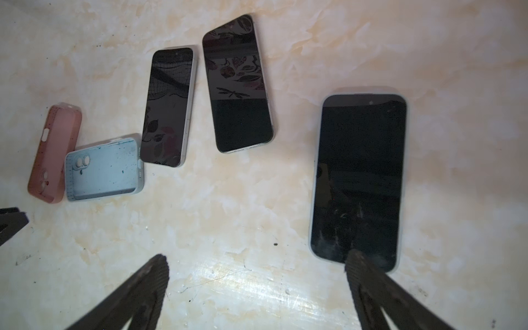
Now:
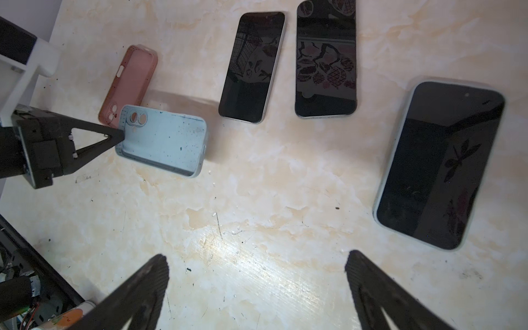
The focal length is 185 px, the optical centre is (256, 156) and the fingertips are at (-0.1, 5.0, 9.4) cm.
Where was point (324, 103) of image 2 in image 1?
[244, 133]
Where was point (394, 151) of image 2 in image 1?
[315, 173]
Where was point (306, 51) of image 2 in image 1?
[217, 82]
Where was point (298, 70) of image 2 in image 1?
[213, 103]
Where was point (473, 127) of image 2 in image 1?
[383, 134]
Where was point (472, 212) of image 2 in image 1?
[400, 223]
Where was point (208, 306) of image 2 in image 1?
out of view
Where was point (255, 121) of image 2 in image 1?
[181, 165]
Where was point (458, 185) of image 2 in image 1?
[379, 200]
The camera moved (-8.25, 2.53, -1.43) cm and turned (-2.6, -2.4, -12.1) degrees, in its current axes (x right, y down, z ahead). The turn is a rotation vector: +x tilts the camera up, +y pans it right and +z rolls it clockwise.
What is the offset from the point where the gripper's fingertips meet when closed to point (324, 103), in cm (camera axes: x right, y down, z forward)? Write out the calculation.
In image 1: (244, 133)
Lens distortion: small
With the camera's turn undone = (244, 133) rotated by (2.6, 2.4, 12.1) degrees = (258, 123)
Disparity in x = 258 - 324 = -66 px
Pixels from centre = 258 - 256 = 2 px
Depth = (focal length · move right - pixels from centre · move ahead) / disparity = (185 · (-8.25) - 2 · (-1.43)) / (-66) = (-1526.25 - (-2.86)) / (-66) = -1523.39 / (-66) = 23.1 cm
Right of the camera ≈ 8.5 cm
Down from the camera ≈ -6.3 cm
Offset = (right, down, depth) - fingertips = (8.5, -6.3, 23.1) - (-0.1, 5.0, 9.4) = (8.6, -11.3, 13.7) cm
Between the fingers? no
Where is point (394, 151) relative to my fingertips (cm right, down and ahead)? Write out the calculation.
In image 1: (315, 173)
Lens distortion: small
With the camera's turn undone = (315, 173) rotated by (2.6, 2.4, 12.1) degrees = (319, 178)
Disparity in x = 319 - 394 = -75 px
Pixels from centre = 319 - 256 = 63 px
Depth = (focal length · move right - pixels from centre · move ahead) / disparity = (185 · (-8.25) - 63 · (-1.43)) / (-75) = (-1526.25 - (-90.09)) / (-75) = -1436.16 / (-75) = 19.1 cm
Right of the camera = (x - centre x) · depth / focal length = (394 - 256) · 19.1 / 185 = 14.2 cm
Down from the camera = (y - centre y) · depth / focal length = (151 - 156) · 19.1 / 185 = -0.5 cm
Offset = (right, down, depth) - fingertips = (14.2, -0.5, 19.1) - (-0.1, 5.0, 9.4) = (14.3, -5.5, 9.7) cm
Between the fingers? no
